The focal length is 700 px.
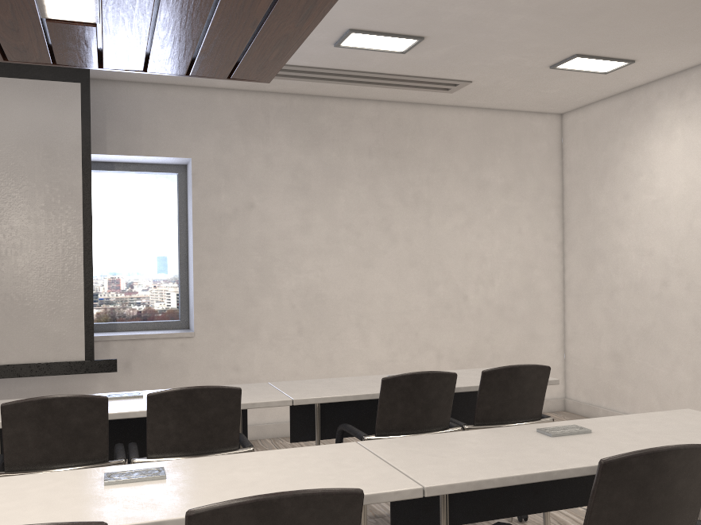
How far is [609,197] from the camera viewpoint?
20.6ft

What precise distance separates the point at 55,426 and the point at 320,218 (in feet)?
12.1

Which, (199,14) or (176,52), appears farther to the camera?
(176,52)

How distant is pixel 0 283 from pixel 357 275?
9.25ft

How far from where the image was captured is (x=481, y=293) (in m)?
6.63

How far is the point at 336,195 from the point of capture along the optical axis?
6.19m

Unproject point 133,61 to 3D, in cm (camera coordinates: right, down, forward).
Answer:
(-109, -101, 360)

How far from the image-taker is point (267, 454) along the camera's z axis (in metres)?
2.34

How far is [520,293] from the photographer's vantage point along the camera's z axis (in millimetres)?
6773

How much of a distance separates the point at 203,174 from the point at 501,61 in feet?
8.27

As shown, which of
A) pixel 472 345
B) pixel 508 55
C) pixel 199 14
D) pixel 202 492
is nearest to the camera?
pixel 202 492

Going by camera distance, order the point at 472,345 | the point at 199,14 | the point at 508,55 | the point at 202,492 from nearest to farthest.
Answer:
the point at 202,492, the point at 199,14, the point at 508,55, the point at 472,345

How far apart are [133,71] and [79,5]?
88cm

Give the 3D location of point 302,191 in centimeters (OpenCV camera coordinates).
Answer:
(-41, -61, 609)

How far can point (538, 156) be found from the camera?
6.86 meters

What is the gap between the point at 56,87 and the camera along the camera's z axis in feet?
16.0

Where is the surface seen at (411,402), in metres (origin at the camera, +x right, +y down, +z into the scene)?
(0.28, 0.63, 3.18)

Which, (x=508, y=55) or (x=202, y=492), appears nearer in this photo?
(x=202, y=492)

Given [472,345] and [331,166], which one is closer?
[331,166]

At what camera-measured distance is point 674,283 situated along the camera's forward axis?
556cm

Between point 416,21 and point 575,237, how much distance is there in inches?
127

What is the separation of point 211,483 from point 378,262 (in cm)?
437

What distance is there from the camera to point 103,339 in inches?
218
